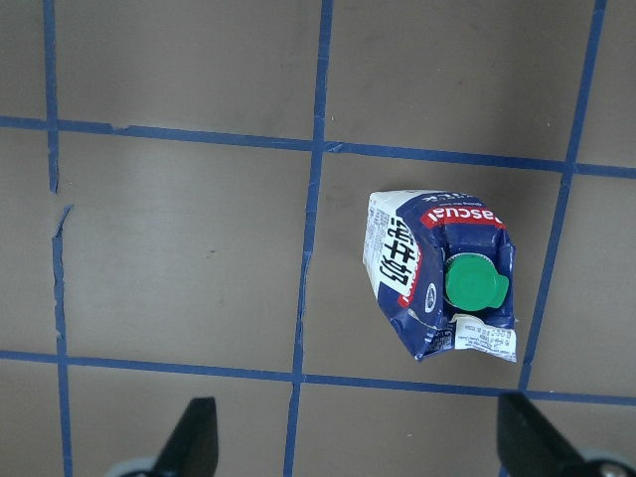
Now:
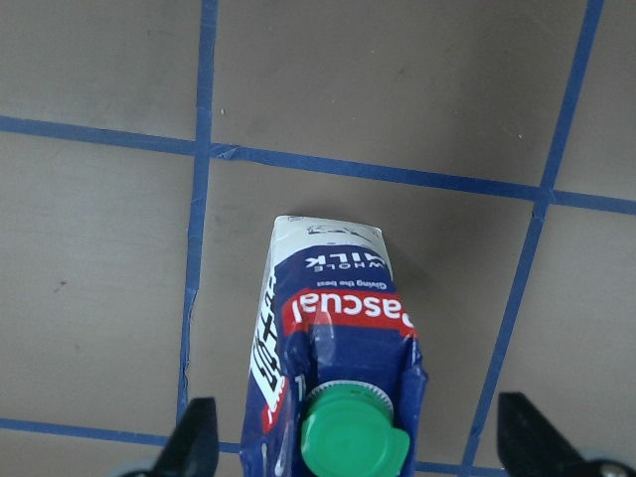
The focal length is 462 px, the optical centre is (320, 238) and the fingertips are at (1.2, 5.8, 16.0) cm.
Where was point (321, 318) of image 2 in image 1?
[448, 219]
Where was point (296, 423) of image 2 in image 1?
[441, 276]
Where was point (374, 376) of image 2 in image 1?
[483, 249]
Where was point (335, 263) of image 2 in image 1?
[444, 197]
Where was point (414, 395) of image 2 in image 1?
[508, 257]
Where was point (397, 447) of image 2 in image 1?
[501, 286]
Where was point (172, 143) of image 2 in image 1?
[296, 143]
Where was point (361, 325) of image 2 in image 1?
[472, 222]
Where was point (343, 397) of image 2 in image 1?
[468, 258]
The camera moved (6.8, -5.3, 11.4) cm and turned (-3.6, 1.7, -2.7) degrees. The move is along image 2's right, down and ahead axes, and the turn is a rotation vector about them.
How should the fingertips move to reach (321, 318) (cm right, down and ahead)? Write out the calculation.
Same point in image 1: (448, 219)
Lens distortion: small
With the camera's turn undone = (448, 219) rotated by (3.6, -1.7, 2.7) degrees = (435, 196)
Parallax in y = 196 - 318 = -122 px
Pixels from centre = 196 - 238 = -42 px
Depth = (focal length * move down - pixels from centre * move ahead) / parallax = (462 * (-5.3) - (-42) * 11.4) / (-122) = (-2448.6 - (-478.8)) / (-122) = -1969.8 / (-122) = 16.1 cm
Right of the camera = (x - centre x) * depth / focal length = (321 - 320) * 16.1 / 462 = 0.0 cm
Down from the camera = (y - centre y) * depth / focal length = (318 - 238) * 16.1 / 462 = 2.8 cm
From the fingertips = (right, down, depth) - fingertips = (0.0, 2.8, 16.1) - (1.2, 5.8, 16.0) = (-1.2, -3.0, 0.1) cm
Between the fingers? no
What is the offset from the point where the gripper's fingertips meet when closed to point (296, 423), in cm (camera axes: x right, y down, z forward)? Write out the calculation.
Same point in image 1: (441, 276)
Lens distortion: small
With the camera's turn undone = (441, 276) rotated by (3.6, -1.7, 2.7) degrees = (425, 252)
Parallax in y = 252 - 423 = -171 px
Pixels from centre = 252 - 238 = 14 px
Depth = (focal length * move down - pixels from centre * move ahead) / parallax = (462 * (-5.3) - 14 * 11.4) / (-171) = (-2448.6 - 159.6) / (-171) = -2608.2 / (-171) = 15.3 cm
Right of the camera = (x - centre x) * depth / focal length = (296 - 320) * 15.3 / 462 = -0.8 cm
Down from the camera = (y - centre y) * depth / focal length = (423 - 238) * 15.3 / 462 = 6.1 cm
From the fingertips = (right, down, depth) - fingertips = (-0.8, 6.1, 15.3) - (1.2, 5.8, 16.0) = (-2.0, 0.3, -0.7) cm
Between the fingers? yes
